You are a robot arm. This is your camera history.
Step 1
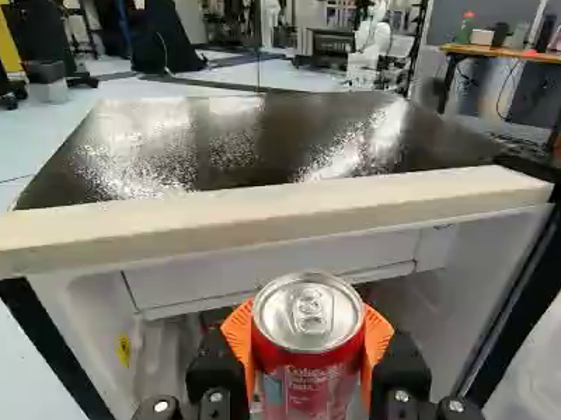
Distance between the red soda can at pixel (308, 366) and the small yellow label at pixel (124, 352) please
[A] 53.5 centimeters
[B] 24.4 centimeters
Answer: [B] 24.4 centimeters
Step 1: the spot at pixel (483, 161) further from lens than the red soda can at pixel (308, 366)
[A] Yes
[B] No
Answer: [A] Yes
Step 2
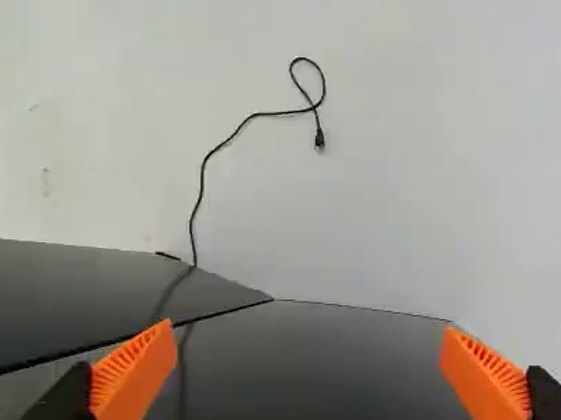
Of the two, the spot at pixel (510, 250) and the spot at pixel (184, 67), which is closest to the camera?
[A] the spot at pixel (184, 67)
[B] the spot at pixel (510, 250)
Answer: [B] the spot at pixel (510, 250)
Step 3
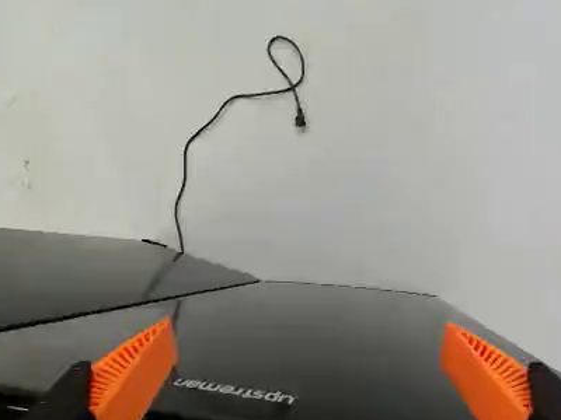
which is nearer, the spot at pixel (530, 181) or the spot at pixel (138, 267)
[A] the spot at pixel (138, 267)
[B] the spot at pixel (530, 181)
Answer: [A] the spot at pixel (138, 267)
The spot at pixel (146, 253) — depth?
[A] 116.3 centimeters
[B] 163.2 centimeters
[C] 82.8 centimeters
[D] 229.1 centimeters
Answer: [C] 82.8 centimeters
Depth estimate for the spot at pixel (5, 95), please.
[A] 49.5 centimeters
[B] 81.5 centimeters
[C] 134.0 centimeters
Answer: [C] 134.0 centimeters
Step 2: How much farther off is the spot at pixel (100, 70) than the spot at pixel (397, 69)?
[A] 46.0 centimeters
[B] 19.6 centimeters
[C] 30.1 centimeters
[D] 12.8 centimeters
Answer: [C] 30.1 centimeters
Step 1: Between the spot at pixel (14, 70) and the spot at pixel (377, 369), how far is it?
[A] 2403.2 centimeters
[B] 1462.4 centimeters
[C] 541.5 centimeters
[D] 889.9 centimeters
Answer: [C] 541.5 centimeters
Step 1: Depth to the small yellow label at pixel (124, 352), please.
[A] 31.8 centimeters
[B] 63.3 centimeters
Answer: [A] 31.8 centimeters
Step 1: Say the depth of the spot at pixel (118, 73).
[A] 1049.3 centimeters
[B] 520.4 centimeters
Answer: [B] 520.4 centimeters
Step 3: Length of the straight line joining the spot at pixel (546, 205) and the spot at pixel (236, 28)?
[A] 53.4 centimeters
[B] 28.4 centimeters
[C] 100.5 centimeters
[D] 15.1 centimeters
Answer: [C] 100.5 centimeters
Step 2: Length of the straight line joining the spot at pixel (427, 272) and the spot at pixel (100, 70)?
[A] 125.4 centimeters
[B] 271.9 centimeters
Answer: [A] 125.4 centimeters
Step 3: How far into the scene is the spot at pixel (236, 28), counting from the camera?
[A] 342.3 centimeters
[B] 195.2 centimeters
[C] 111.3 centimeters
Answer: [C] 111.3 centimeters
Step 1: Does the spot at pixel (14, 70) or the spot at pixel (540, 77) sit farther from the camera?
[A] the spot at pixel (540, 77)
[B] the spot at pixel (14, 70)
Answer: [B] the spot at pixel (14, 70)
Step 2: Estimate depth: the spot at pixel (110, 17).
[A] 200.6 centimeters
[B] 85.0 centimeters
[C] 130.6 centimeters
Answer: [C] 130.6 centimeters
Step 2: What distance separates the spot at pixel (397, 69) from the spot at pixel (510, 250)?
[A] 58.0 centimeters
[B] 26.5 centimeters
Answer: [A] 58.0 centimeters
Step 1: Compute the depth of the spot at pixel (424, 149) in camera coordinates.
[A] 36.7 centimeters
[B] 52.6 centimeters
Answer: [A] 36.7 centimeters
